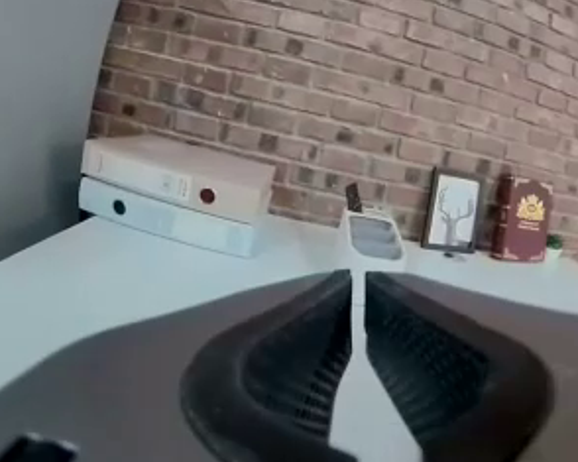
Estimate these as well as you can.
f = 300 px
Q1. What is the distance between the camera and point [435, 238]?
Options: 69.9 cm | 133.1 cm
A1. 69.9 cm

Q2. how far away is point [132, 6] from the camera in this shot
Options: 31.9 cm | 59.8 cm
A2. 59.8 cm

Q3. At what distance from the camera does point [425, 48] appear?
Options: 12.4 cm | 34.1 cm | 56.5 cm | 20.5 cm
A3. 56.5 cm

Q4. Point [453, 211] is how far from the camera?
Options: 110.1 cm | 68.7 cm
A4. 68.7 cm

Q5. How far is point [569, 246] from where the picture was taken?
Options: 161.5 cm | 351.9 cm | 74.1 cm
A5. 74.1 cm

